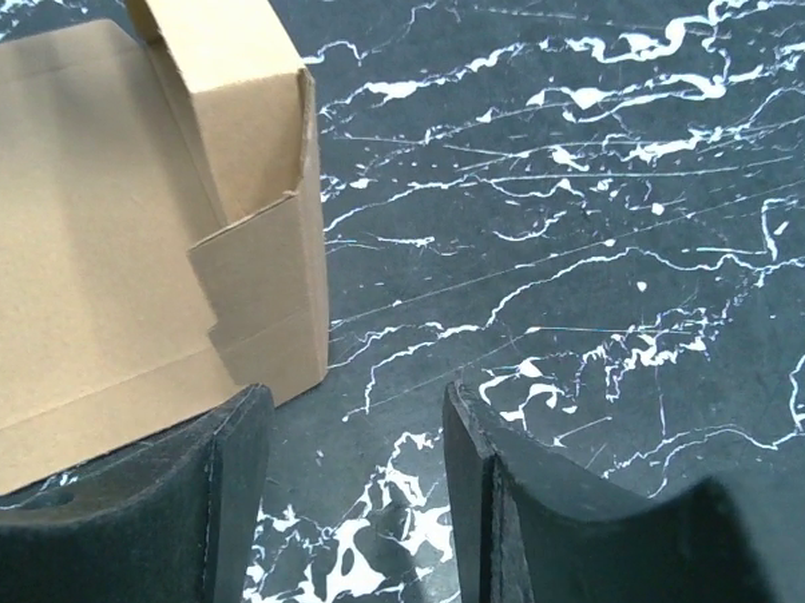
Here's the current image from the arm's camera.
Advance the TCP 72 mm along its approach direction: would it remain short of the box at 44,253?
yes

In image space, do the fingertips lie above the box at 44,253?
no

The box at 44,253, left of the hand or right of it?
left

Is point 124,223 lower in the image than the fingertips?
no

